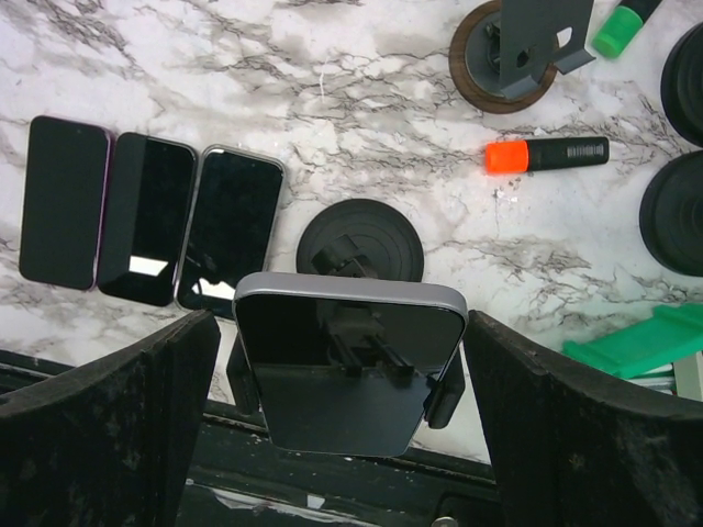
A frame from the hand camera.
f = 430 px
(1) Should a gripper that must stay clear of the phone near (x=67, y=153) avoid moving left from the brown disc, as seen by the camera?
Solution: Yes.
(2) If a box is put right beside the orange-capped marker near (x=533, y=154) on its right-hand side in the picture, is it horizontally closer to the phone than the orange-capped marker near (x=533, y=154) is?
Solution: No.
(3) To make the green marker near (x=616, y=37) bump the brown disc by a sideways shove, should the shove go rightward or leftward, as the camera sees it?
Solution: Leftward.
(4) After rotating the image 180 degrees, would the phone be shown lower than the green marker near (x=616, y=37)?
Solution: No.
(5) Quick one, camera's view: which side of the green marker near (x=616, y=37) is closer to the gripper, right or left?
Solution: Left.
